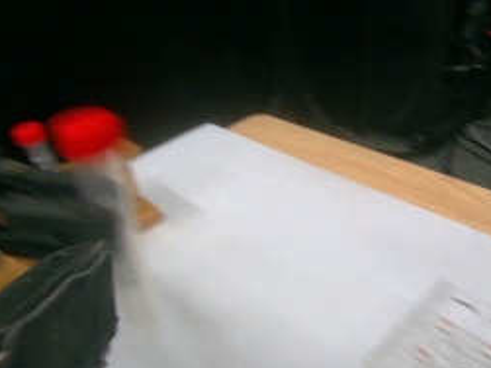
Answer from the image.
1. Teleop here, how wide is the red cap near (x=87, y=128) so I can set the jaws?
22 mm
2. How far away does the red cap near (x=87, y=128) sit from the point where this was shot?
142 mm
